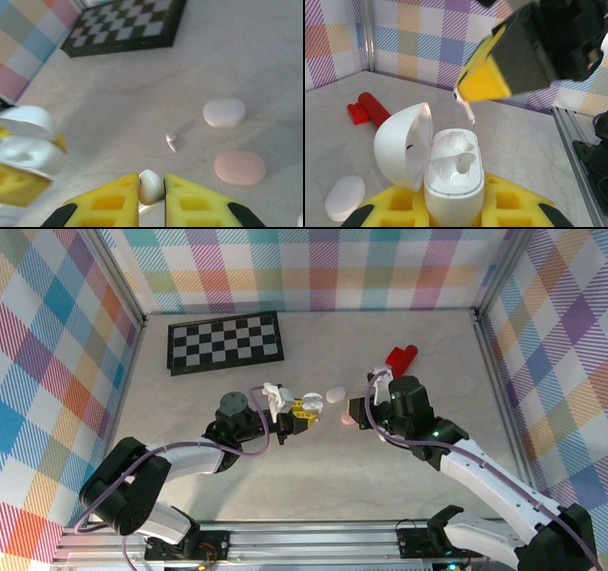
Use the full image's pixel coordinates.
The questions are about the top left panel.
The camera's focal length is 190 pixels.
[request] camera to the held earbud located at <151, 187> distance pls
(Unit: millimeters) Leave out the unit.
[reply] 86
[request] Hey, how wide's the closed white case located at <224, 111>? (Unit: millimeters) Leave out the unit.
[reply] 59
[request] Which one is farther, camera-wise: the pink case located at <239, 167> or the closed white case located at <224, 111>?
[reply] closed white case
